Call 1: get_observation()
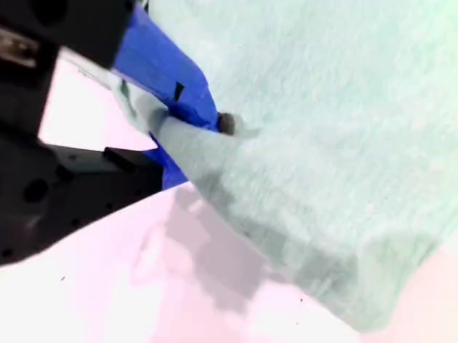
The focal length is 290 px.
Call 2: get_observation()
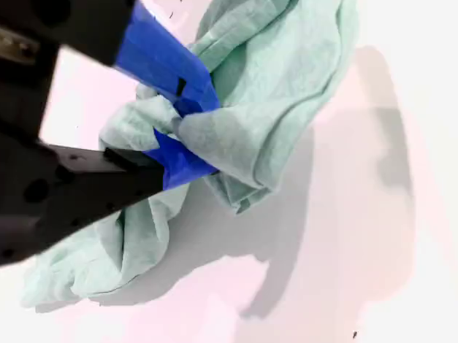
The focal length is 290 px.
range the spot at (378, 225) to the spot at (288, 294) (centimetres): 5.3
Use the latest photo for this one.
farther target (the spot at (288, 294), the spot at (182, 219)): spot at (182, 219)
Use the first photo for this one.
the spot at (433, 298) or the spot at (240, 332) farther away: spot at (240, 332)
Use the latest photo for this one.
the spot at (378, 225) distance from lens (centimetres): 12.5
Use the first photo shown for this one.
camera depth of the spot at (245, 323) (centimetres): 12.3
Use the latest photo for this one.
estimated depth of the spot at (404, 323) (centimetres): 11.0
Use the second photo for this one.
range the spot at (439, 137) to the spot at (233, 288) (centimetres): 12.3
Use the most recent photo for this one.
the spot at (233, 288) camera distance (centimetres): 15.6
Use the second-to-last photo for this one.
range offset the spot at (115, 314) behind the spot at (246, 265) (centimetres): 4.0
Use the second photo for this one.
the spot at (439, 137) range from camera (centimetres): 12.2
